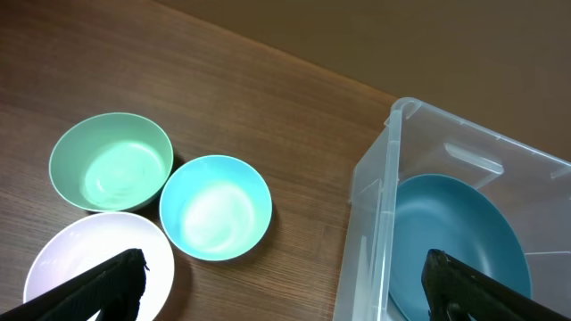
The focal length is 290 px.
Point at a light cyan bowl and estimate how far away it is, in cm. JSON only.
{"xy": [217, 207], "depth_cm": 36.1}
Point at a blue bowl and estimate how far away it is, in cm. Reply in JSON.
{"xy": [455, 241], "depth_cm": 39.3}
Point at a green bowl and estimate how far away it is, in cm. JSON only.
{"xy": [111, 160], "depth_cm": 35.6}
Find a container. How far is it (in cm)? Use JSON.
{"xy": [375, 178], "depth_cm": 32.5}
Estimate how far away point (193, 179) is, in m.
0.349
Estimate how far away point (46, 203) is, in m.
0.320
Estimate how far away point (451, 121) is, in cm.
34.4
